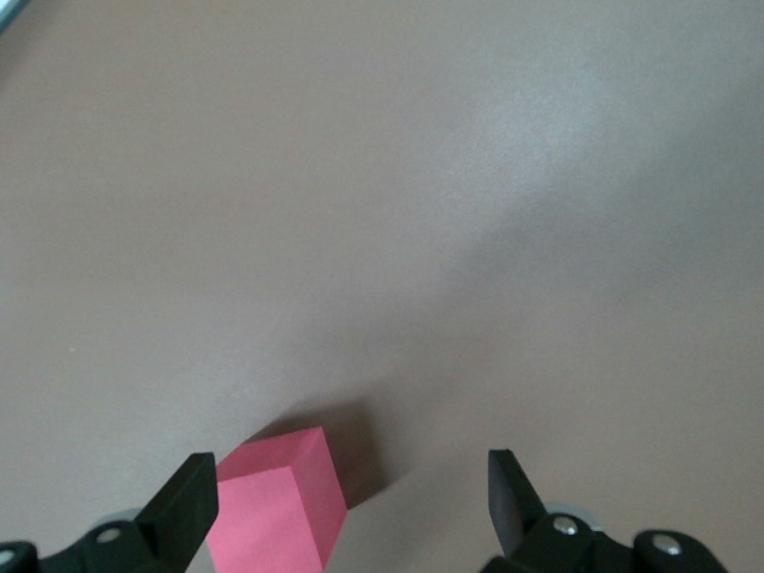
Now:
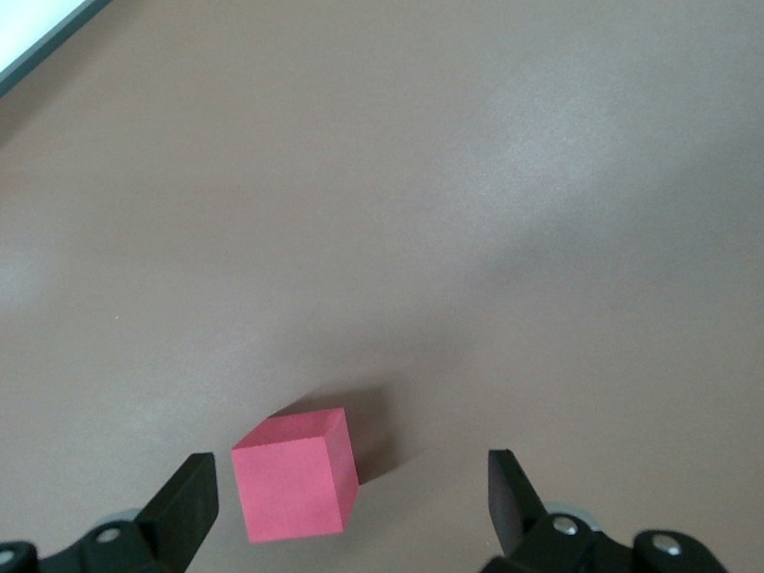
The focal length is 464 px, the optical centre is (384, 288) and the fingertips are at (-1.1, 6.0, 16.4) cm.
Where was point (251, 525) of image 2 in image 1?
[221, 570]
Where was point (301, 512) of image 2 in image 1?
[274, 553]
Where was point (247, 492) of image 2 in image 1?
[216, 534]
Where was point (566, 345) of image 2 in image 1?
[562, 335]
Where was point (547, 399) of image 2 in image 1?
[545, 398]
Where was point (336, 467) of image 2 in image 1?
[311, 497]
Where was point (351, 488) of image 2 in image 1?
[336, 517]
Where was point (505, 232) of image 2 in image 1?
[481, 213]
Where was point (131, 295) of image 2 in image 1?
[84, 323]
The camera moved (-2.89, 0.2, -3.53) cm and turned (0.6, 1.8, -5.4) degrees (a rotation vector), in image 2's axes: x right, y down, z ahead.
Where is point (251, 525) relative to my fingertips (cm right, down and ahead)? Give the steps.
Same point in image 1: (221, 570)
Lens distortion: small
Corrected for the turn = (221, 570) rotated by (-0.6, -1.8, 5.4) degrees = (177, 563)
Disparity in x = 177 - 251 = -74 px
Pixels from centre = 177 - 384 = -207 px
Depth = (focal length × move right - pixels from centre × move ahead) / disparity = (464 × (-2.89) - (-207) × (-3.53)) / (-74) = (-1340.96 - 730.71) / (-74) = -2071.67 / (-74) = 28.0 cm
Right of the camera ≈ -8.2 cm
Down from the camera ≈ 14.5 cm
Offset = (right, down, depth) - fingertips = (-8.2, 14.5, 28.0) - (-1.1, 6.0, 16.4) = (-7.1, 8.5, 11.6) cm
Between the fingers? no
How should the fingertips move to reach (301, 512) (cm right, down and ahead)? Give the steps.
Same point in image 1: (274, 553)
Lens distortion: small
Corrected for the turn = (274, 553) rotated by (-0.6, -1.8, 5.4) degrees = (233, 549)
Disparity in x = 233 - 301 = -68 px
Pixels from centre = 233 - 384 = -151 px
Depth = (focal length × move right - pixels from centre × move ahead) / disparity = (464 × (-2.89) - (-151) × (-3.53)) / (-68) = (-1340.96 - 533.03) / (-68) = -1873.99 / (-68) = 27.6 cm
Right of the camera = (x - centre x) × depth / focal length = (301 - 384) × 27.6 / 464 = -4.9 cm
Down from the camera = (y - centre y) × depth / focal length = (512 - 288) × 27.6 / 464 = 13.3 cm
Offset = (right, down, depth) - fingertips = (-4.9, 13.3, 27.6) - (-1.1, 6.0, 16.4) = (-3.8, 7.3, 11.2) cm
Between the fingers? no
